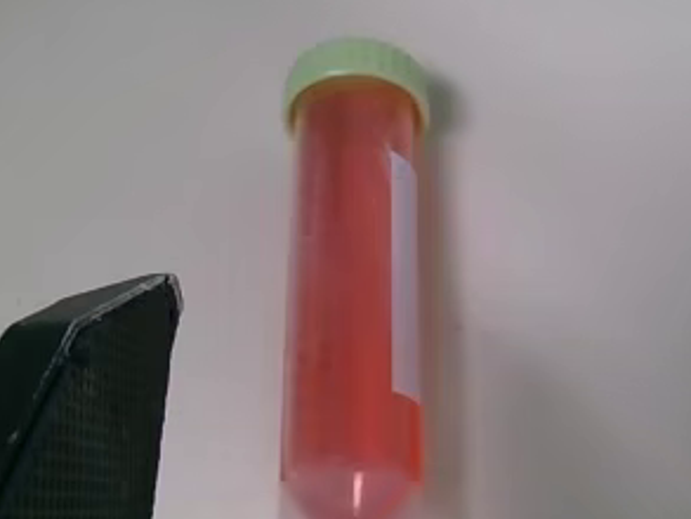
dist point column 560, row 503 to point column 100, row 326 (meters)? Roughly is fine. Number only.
0.12

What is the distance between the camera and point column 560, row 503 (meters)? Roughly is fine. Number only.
0.17

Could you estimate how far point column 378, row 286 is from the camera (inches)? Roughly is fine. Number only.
7

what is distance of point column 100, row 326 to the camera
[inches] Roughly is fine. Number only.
3

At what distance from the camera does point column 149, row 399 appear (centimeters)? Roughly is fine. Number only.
9

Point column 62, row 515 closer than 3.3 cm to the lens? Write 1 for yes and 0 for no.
0

